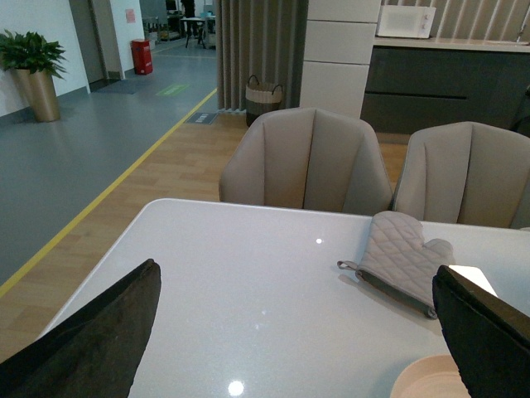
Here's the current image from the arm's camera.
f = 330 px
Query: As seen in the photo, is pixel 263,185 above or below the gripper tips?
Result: above
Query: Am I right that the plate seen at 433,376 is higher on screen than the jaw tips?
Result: no
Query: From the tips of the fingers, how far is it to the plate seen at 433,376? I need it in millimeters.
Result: roughly 441 millimeters
